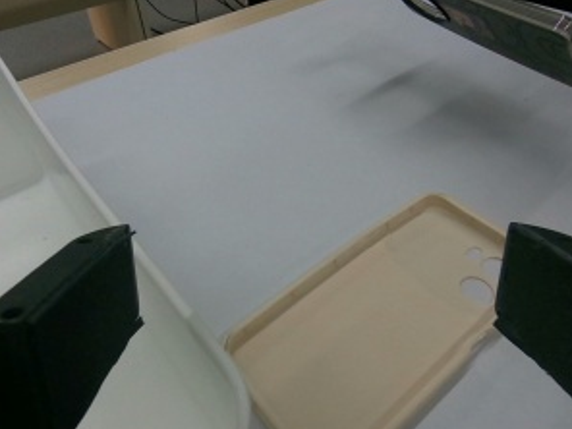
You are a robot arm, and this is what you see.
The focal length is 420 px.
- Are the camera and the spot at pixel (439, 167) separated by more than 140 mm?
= Yes
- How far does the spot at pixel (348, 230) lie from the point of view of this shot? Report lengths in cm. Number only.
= 26.1
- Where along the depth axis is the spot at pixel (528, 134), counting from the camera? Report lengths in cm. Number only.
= 33.2
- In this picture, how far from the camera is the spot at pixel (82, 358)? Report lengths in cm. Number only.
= 7.3
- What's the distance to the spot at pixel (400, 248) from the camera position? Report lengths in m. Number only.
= 0.251
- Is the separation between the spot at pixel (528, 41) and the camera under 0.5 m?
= Yes
